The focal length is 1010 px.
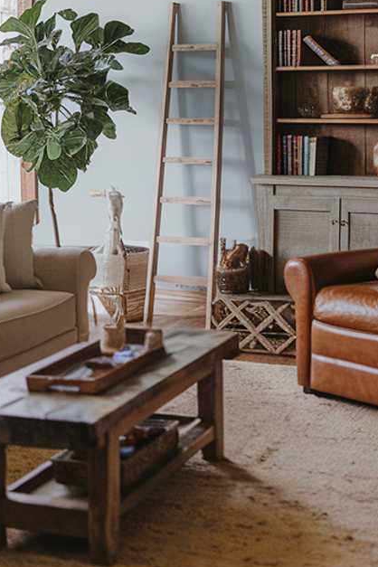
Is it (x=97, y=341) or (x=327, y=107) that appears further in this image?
(x=327, y=107)

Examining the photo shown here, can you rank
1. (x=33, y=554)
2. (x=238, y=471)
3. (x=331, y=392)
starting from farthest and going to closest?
(x=331, y=392) → (x=238, y=471) → (x=33, y=554)

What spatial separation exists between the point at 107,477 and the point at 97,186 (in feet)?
13.1

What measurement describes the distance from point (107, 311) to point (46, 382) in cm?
309

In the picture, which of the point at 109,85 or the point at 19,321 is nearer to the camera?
the point at 19,321

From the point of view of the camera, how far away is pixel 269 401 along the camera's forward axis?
4414 mm

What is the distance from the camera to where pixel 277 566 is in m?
2.92

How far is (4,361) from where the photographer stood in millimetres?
4041

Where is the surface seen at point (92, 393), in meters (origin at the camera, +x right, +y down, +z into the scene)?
(-0.28, 0.31, 3.02)

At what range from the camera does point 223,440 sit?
3824 millimetres

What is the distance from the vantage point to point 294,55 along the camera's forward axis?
18.9 feet

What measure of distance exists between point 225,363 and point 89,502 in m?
2.24

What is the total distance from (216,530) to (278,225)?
2708mm

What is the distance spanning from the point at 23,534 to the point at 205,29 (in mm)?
3812

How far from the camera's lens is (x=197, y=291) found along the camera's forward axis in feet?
21.0

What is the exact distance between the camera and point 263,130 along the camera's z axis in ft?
19.3

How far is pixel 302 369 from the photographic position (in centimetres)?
444

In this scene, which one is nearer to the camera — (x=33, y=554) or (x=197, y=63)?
(x=33, y=554)

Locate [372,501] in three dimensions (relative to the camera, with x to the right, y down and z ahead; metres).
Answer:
(0.59, 0.70, 3.34)

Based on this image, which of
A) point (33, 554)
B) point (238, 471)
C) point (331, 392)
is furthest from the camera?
point (331, 392)

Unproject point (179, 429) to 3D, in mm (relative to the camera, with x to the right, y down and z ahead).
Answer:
(-29, 497, 3606)

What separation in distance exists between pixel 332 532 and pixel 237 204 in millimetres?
3373

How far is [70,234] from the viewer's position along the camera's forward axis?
273 inches
